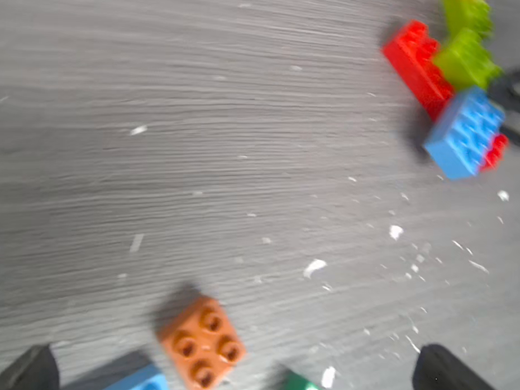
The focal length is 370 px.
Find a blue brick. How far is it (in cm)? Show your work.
Location: (466, 126)
Edge pixels: (443, 173), (485, 92)
Apparent span = sqrt((485 - 443)^2 + (173 - 92)^2) = 91 px
Physical span ≈ 6.7 cm
Distance = focal length * physical span / apparent span = 370 * 6.7 / 91 = 27.2 cm
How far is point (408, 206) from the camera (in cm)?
28.2
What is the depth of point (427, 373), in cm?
9.0
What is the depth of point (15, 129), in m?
0.184
